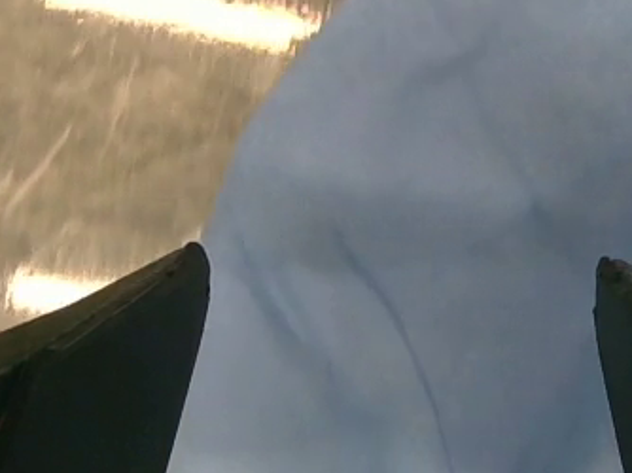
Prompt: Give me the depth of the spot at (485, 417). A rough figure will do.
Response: 24 cm

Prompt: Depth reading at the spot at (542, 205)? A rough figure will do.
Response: 23 cm

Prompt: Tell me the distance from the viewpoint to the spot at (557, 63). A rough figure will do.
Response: 21 cm

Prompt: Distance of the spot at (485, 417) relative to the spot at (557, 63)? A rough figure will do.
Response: 12 cm

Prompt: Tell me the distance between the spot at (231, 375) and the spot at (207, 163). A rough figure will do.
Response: 7 cm

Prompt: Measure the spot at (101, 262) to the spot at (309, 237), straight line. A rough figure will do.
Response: 6 cm

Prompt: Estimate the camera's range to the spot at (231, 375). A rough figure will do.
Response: 24 cm

